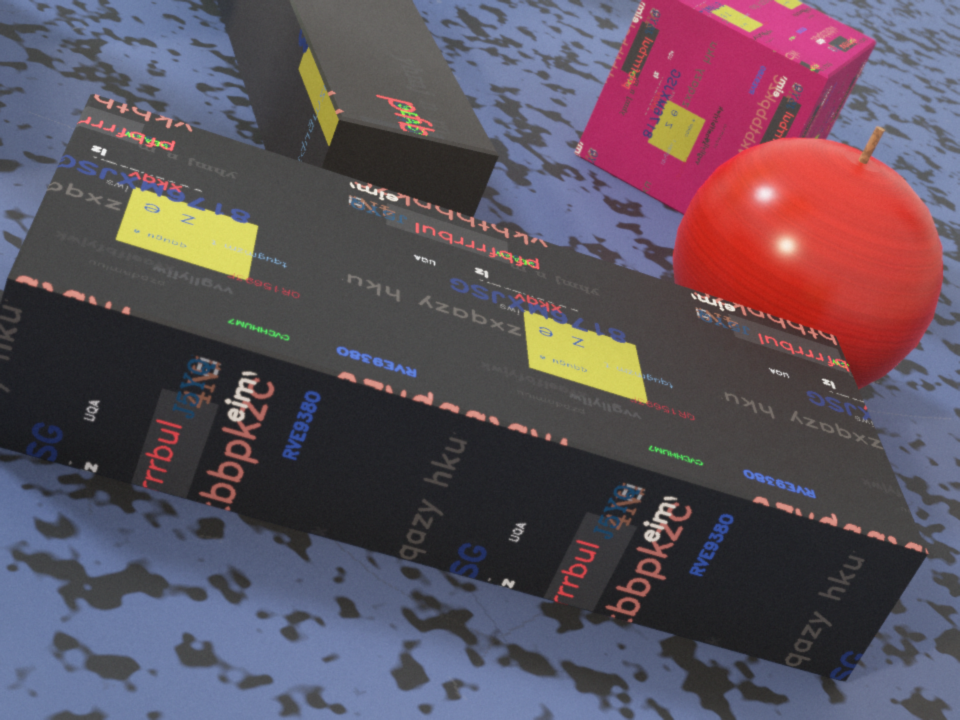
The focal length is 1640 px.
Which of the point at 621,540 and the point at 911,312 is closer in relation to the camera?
the point at 621,540

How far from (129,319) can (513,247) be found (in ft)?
0.365

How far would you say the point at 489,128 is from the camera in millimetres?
550

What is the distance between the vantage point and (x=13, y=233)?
386 mm

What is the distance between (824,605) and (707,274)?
118mm

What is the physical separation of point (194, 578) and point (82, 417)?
0.038 m

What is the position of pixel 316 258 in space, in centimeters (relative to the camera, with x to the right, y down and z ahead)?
(-3.4, -2.1, 34.6)

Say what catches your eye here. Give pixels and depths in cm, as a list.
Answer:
- box (717, 89): 52.9 cm

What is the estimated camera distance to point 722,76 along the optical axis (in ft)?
1.730

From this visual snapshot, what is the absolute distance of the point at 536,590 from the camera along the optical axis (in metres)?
0.340

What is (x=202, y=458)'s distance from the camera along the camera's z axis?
321 mm

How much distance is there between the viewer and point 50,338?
12.04 inches

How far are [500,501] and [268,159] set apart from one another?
0.104 m

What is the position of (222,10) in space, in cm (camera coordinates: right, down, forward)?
(-8.5, -11.6, 54.5)

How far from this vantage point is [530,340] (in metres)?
0.351

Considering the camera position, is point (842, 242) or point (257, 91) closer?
point (842, 242)

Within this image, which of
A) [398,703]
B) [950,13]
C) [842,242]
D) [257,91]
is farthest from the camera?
[950,13]

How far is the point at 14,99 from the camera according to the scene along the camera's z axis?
0.442 meters
